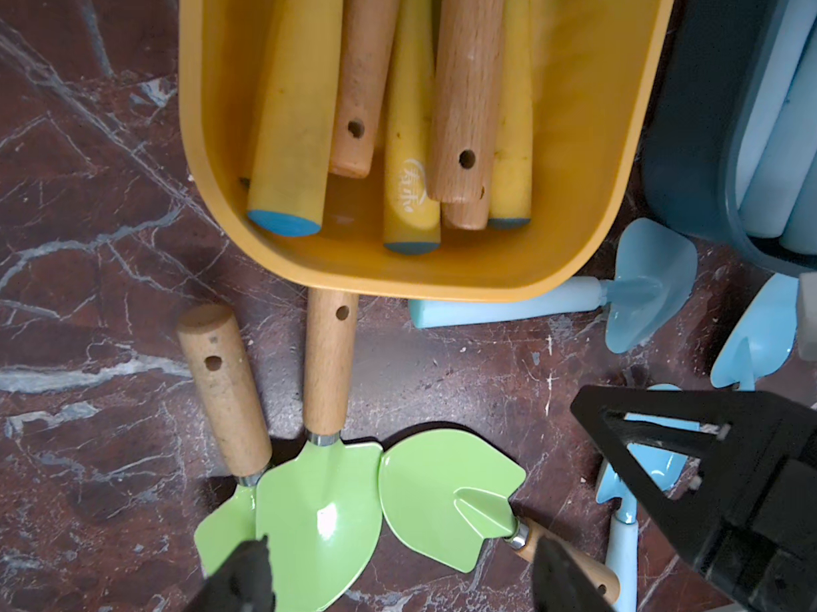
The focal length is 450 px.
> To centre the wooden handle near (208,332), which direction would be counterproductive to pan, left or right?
right
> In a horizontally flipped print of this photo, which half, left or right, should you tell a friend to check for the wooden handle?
right
